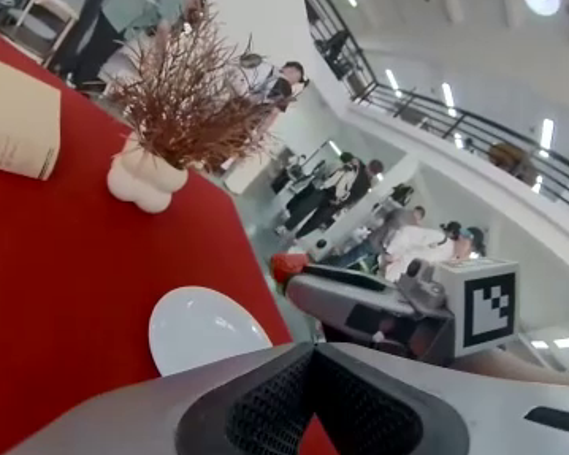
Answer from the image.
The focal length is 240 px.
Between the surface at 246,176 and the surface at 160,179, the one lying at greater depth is the surface at 246,176.
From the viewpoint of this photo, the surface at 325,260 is three hundred fifty-two centimetres away.
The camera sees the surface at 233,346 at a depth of twenty-five centimetres.
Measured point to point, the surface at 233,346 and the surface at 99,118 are forty-eight centimetres apart.
